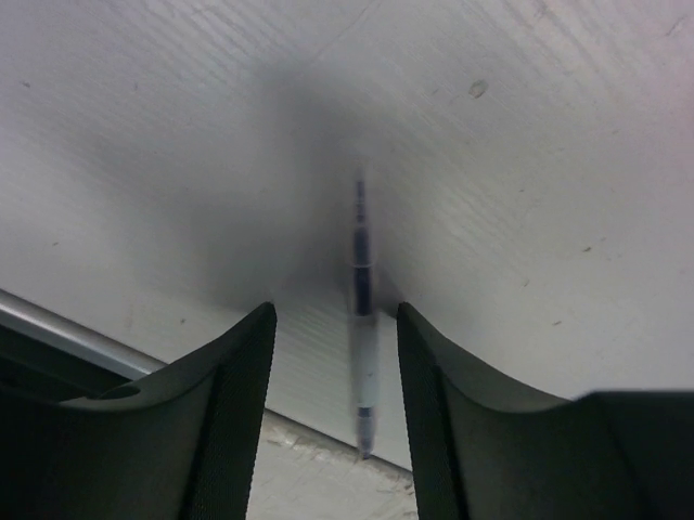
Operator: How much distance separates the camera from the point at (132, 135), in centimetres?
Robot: Roughly 11.5 cm from the viewpoint.
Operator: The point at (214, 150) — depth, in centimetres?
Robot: I'd estimate 11.7 cm.
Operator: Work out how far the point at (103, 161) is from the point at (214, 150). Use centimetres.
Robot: I'd say 3.3 cm.
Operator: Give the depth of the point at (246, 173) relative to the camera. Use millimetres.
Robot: Around 121 mm.
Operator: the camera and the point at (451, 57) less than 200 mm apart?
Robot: Yes
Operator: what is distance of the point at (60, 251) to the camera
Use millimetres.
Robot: The camera is 137 mm from the point at (60, 251).
